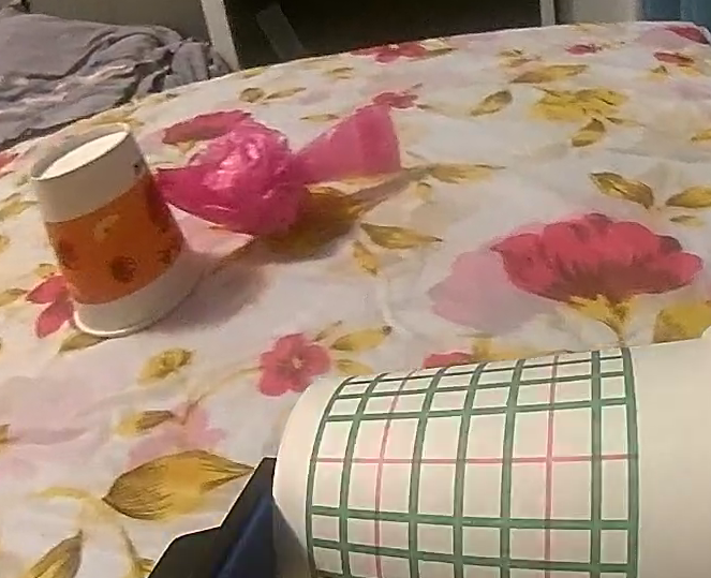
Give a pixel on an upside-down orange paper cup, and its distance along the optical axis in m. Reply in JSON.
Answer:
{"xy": [110, 246], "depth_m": 0.280}

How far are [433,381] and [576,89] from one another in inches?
14.03

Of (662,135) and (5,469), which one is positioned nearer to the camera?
(5,469)

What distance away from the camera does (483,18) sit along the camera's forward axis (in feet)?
4.504

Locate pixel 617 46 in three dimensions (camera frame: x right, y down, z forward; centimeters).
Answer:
(19.9, -19.4, 46.8)

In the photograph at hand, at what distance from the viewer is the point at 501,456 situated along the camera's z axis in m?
0.093

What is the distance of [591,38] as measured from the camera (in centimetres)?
49.4

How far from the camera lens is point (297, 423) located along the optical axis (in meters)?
0.114

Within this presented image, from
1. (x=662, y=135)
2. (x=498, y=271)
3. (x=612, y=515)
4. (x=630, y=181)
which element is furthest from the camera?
(x=662, y=135)

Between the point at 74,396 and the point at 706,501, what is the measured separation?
0.841 feet

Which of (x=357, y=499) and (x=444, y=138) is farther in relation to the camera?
(x=444, y=138)

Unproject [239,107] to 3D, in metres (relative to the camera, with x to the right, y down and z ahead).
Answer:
(-0.098, -0.146, 0.523)

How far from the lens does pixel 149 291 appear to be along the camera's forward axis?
294 millimetres

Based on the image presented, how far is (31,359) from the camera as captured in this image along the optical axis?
0.300 meters

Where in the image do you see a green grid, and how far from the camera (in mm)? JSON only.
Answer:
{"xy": [526, 516], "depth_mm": 88}

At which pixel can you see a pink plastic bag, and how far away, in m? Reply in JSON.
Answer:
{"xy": [255, 176], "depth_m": 0.299}

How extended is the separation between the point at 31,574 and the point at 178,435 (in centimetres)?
7.7

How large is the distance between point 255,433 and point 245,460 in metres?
0.012

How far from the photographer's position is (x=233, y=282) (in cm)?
30.9

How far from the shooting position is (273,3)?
1547mm
